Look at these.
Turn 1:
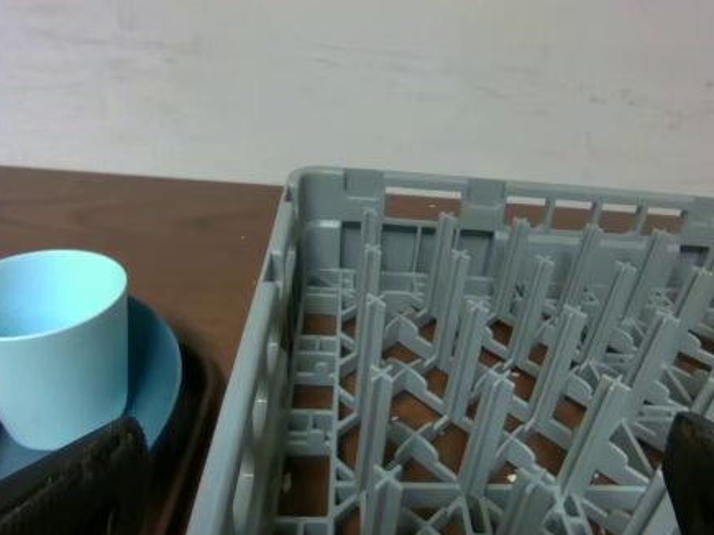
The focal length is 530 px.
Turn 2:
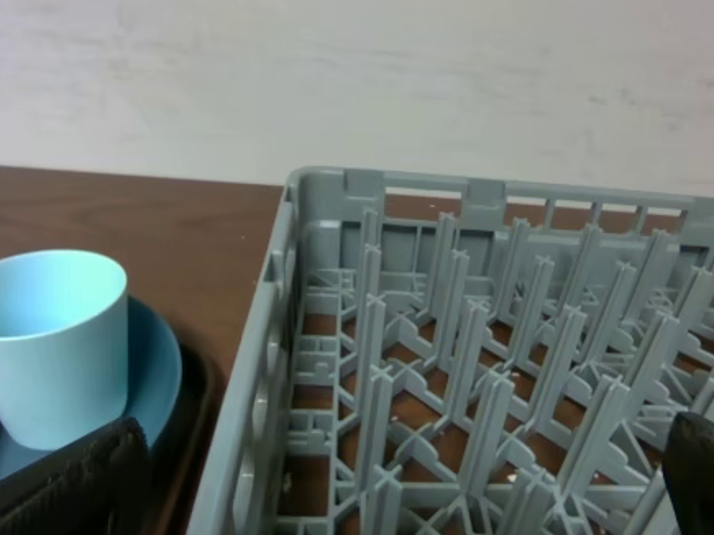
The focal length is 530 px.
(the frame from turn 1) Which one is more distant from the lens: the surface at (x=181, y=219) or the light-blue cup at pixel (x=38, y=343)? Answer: surface at (x=181, y=219)
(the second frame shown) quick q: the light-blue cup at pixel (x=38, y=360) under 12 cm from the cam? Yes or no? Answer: No
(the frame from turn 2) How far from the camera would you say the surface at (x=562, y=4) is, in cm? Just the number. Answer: 52.0
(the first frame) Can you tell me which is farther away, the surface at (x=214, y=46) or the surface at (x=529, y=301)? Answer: surface at (x=214, y=46)
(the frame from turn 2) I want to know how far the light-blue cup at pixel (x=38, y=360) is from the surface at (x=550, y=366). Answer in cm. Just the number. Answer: 25.7
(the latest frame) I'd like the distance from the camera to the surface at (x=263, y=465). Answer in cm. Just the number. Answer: 22.0
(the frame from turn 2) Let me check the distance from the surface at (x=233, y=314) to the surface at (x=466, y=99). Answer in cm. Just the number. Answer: 34.4
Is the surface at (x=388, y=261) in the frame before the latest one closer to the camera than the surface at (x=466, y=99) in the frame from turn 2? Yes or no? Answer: Yes
